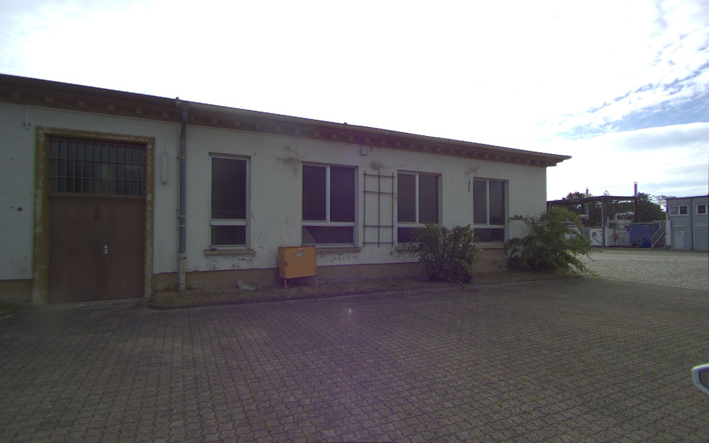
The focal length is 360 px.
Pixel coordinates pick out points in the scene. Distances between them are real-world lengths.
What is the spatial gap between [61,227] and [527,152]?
13.3m

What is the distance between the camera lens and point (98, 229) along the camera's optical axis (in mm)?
7681

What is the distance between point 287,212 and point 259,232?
2.78 ft

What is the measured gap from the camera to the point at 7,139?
22.8ft

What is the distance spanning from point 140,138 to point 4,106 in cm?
227

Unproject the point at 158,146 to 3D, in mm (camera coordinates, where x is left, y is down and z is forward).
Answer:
(4416, -1660, 8087)

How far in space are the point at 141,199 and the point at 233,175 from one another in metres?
6.82

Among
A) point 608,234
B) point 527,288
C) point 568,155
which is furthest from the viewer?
point 608,234

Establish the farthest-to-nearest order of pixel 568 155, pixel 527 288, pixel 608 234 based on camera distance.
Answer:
pixel 608 234, pixel 568 155, pixel 527 288

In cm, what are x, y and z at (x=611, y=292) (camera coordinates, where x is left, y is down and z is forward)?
(-611, 158, 875)

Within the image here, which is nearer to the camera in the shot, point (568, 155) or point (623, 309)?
point (623, 309)

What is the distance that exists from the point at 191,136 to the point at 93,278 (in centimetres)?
357

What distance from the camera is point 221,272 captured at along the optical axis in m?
8.66

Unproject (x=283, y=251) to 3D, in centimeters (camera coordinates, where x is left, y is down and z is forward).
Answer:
(178, 63, 880)

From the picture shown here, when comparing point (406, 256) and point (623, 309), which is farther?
point (406, 256)

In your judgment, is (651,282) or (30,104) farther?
(651,282)

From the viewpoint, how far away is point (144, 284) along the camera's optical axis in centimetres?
786

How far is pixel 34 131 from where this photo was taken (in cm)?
708

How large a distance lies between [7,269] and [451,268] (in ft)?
31.9

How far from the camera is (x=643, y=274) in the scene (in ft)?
41.4

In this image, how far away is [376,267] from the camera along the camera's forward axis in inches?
415

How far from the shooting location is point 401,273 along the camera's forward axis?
35.7 ft

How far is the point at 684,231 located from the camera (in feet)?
136
